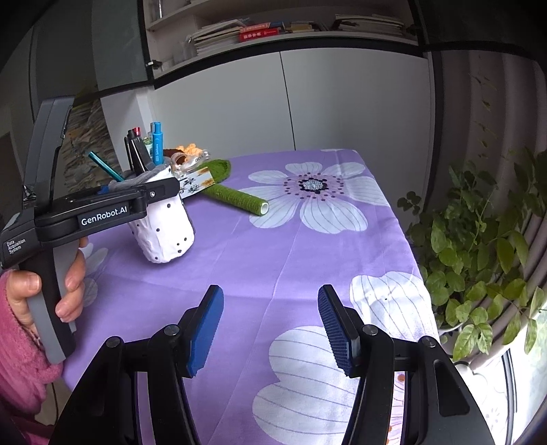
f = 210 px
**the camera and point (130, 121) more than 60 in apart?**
no

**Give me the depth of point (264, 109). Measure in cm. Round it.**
64

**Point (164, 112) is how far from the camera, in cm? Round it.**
67

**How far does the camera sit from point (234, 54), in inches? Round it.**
22

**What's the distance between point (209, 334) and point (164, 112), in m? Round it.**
0.86

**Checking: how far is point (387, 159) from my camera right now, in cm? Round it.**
67

